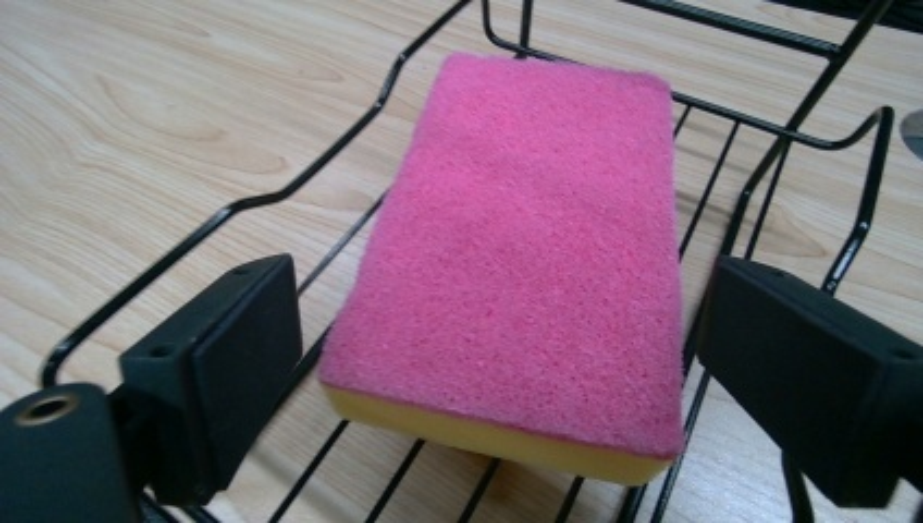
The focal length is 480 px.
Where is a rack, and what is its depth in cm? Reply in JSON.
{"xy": [721, 186], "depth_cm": 19.7}
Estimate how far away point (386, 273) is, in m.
0.089
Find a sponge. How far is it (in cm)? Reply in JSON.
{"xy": [501, 349], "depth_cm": 8.0}
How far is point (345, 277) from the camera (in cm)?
17.8
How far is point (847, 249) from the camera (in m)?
0.118
